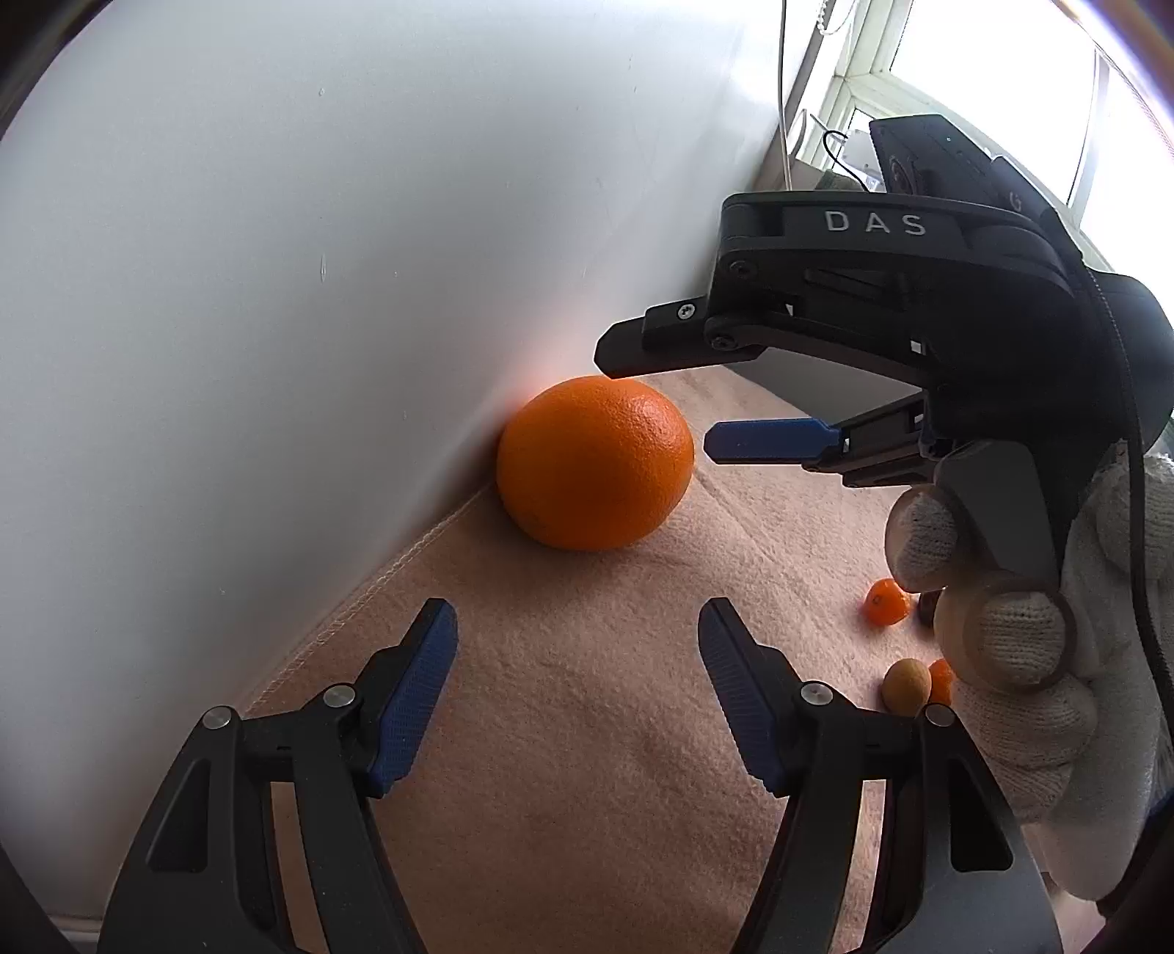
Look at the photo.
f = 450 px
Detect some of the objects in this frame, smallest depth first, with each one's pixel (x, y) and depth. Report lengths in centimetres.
- orange fruit: [593, 462], 13.3 cm
- brown round fruit: [907, 685], 13.6 cm
- small orange tomato: [885, 604], 16.8 cm
- dark brown round object: [927, 603], 18.4 cm

